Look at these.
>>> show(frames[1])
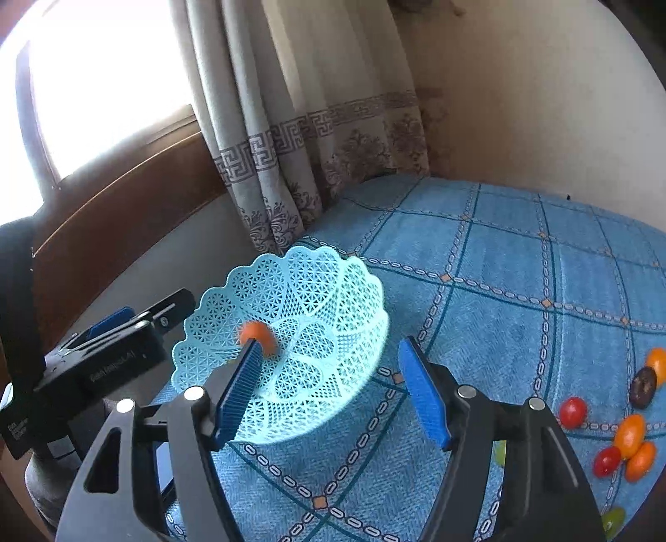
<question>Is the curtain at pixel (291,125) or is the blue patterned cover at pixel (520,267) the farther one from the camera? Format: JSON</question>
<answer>{"value": "curtain"}</answer>
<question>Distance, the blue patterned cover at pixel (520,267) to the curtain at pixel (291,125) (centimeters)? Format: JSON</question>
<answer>{"value_cm": 36.7}</answer>
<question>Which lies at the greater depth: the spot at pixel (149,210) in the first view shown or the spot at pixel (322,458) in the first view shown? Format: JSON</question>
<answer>{"value": "spot at pixel (149,210) in the first view shown"}</answer>
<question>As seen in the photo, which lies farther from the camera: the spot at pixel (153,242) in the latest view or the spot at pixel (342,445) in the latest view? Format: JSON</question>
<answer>{"value": "spot at pixel (153,242) in the latest view"}</answer>
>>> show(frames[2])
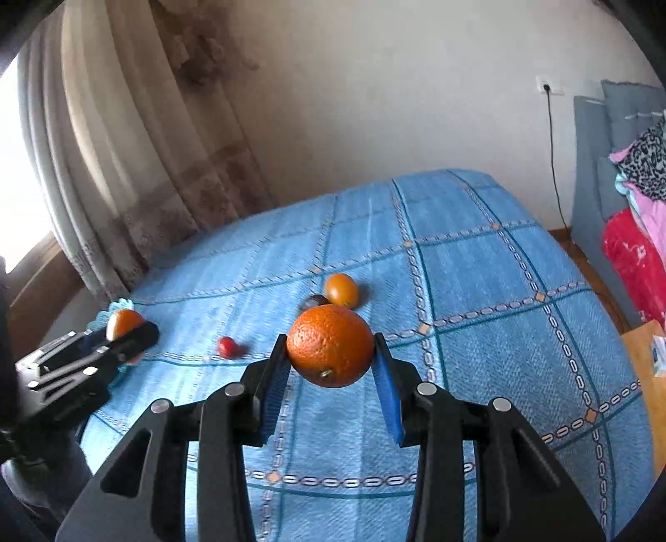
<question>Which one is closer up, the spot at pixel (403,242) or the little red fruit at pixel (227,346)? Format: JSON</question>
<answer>{"value": "little red fruit at pixel (227,346)"}</answer>
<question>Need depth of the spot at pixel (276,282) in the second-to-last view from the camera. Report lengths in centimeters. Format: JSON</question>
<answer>{"value_cm": 30.1}</answer>
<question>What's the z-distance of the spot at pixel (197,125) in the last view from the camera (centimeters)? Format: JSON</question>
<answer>{"value_cm": 80.7}</answer>
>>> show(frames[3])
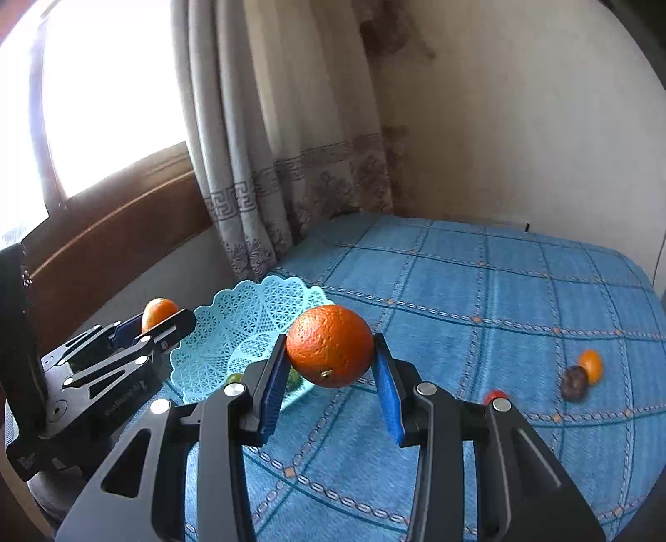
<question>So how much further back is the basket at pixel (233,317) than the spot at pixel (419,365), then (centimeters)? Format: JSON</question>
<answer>{"value_cm": 8.5}</answer>
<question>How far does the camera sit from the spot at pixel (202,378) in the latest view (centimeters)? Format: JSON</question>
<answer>{"value_cm": 27.4}</answer>
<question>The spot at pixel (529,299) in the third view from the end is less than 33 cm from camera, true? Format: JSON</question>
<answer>{"value": true}</answer>
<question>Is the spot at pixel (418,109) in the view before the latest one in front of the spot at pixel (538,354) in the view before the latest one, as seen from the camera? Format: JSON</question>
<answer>{"value": false}</answer>
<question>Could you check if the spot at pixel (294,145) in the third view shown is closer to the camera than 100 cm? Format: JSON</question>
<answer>{"value": true}</answer>
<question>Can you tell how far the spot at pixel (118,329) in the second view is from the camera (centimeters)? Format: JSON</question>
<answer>{"value_cm": 13.2}</answer>
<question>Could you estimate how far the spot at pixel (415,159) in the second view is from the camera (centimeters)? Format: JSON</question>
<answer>{"value_cm": 103.1}</answer>
